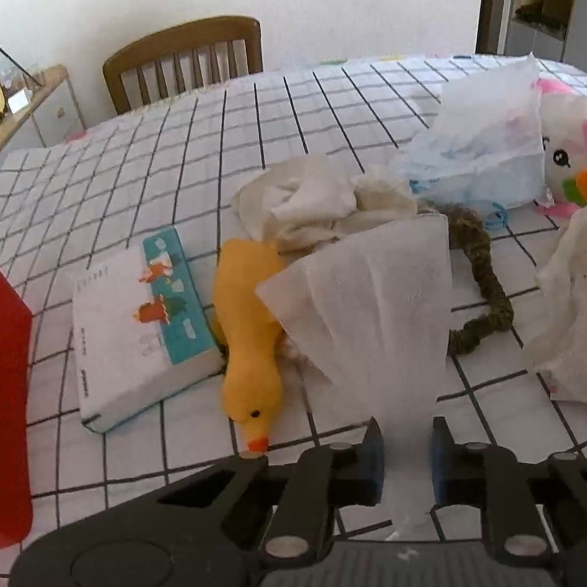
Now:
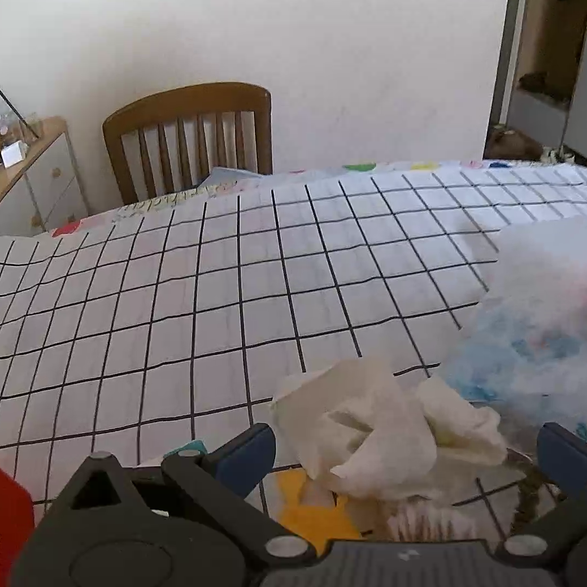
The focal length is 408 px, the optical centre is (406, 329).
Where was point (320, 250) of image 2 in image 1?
[290, 115]
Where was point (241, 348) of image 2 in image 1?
[217, 178]
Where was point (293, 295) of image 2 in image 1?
[264, 143]
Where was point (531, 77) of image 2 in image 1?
[527, 9]
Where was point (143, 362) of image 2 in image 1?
[138, 200]
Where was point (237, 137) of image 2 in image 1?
[230, 63]
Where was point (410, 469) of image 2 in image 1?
[328, 210]
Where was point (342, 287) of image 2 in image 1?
[305, 135]
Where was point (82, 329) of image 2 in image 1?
[89, 193]
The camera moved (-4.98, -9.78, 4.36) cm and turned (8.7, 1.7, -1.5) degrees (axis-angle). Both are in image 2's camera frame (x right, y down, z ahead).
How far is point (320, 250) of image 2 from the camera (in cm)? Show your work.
Same point in image 1: (290, 115)
Lens distortion: too large to triangulate
Estimated depth ≈ 35.0 cm
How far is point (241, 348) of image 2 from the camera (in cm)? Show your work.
Same point in image 1: (217, 178)
Lens distortion: too large to triangulate
Estimated depth ≈ 26.7 cm
